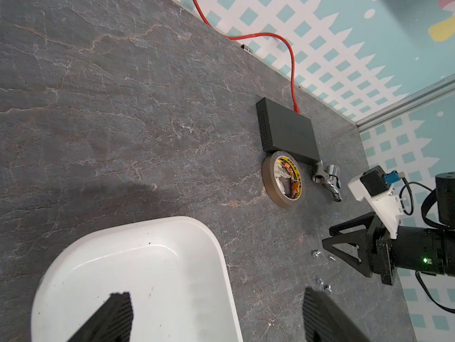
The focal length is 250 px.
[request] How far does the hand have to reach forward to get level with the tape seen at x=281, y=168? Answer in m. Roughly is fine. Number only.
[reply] 0.36
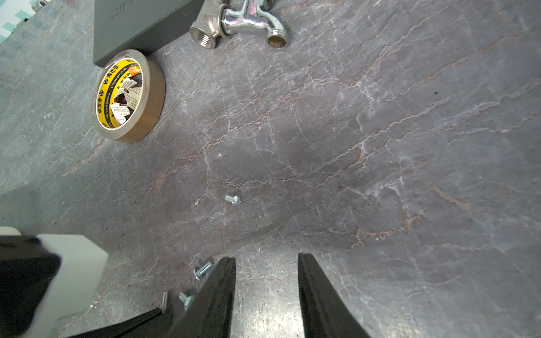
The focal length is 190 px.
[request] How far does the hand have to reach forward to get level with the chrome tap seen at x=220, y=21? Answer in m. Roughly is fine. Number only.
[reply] 0.15
